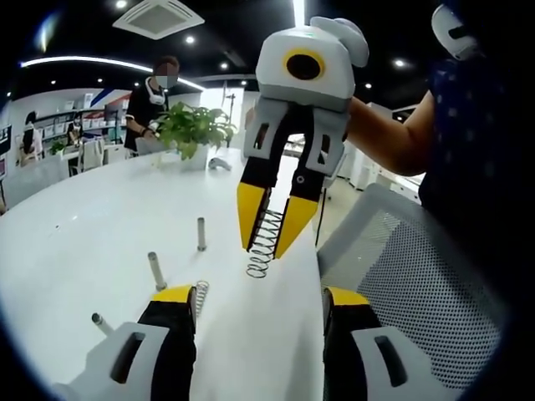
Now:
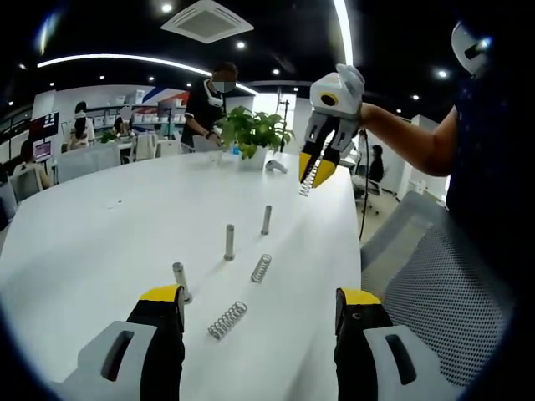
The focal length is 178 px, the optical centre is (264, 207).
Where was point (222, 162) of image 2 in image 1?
[162, 165]
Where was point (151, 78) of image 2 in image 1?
[100, 80]
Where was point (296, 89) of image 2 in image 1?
[244, 83]
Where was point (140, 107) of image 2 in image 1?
[88, 112]
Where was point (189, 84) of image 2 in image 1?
[136, 84]
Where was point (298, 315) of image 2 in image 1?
[249, 353]
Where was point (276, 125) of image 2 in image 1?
[217, 120]
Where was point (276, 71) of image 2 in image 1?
[224, 65]
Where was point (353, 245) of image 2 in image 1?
[307, 249]
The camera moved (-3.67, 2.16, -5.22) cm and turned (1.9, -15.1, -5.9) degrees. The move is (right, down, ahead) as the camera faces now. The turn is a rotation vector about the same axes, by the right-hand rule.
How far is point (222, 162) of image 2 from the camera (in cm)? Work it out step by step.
Same point in image 1: (162, 165)
Lens distortion: too large to triangulate
Depth ≈ 100.9 cm
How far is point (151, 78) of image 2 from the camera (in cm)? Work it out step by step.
Same point in image 1: (100, 80)
Lens distortion: too large to triangulate
Depth ≈ 300.4 cm
